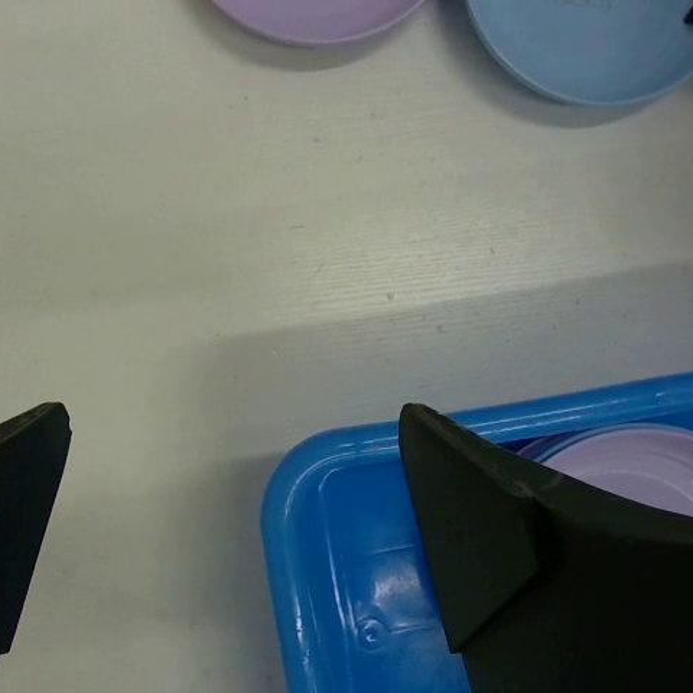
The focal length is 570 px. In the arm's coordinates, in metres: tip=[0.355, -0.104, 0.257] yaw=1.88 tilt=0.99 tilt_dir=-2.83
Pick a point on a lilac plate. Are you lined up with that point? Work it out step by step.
Lilac plate: pixel (666, 468)
Going straight down, the gripper lands at: (256, 412)
Offset right in the image: about 0.262 m
Offset up in the image: about -0.037 m
Image right, in the arm's axes = (cos(yaw), sin(yaw)) = (cos(1.88), sin(1.88)) = (-0.304, 0.953)
Image up, in the arm's axes = (-sin(yaw), cos(yaw)) = (-0.953, -0.304)
Move = offset right * image right + offset up * image up = 0.262 * (-0.304, 0.953) + (-0.037) * (-0.953, -0.304) = (-0.044, 0.261) m
New position = tip + move = (0.355, -0.104) + (-0.044, 0.261) = (0.311, 0.157) m
Distance to move = sqrt((-0.044)^2 + 0.261^2) = 0.265 m
Lined up (within 0.02 m)? 0.265 >= 0.02, so no
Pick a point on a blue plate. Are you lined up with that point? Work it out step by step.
Blue plate: pixel (579, 51)
Going straight down, the gripper lands at: (256, 412)
Offset right in the image: about 0.231 m
Offset up in the image: about 0.255 m
Image right, in the arm's axes = (cos(yaw), sin(yaw)) = (cos(1.88), sin(1.88)) = (-0.304, 0.953)
Image up, in the arm's axes = (-sin(yaw), cos(yaw)) = (-0.953, -0.304)
Move = offset right * image right + offset up * image up = 0.231 * (-0.304, 0.953) + 0.255 * (-0.953, -0.304) = (-0.313, 0.143) m
New position = tip + move = (0.355, -0.104) + (-0.313, 0.143) = (0.042, 0.039) m
Distance to move = sqrt((-0.313)^2 + 0.143^2) = 0.344 m
Lined up (within 0.02 m)? 0.344 >= 0.02, so no
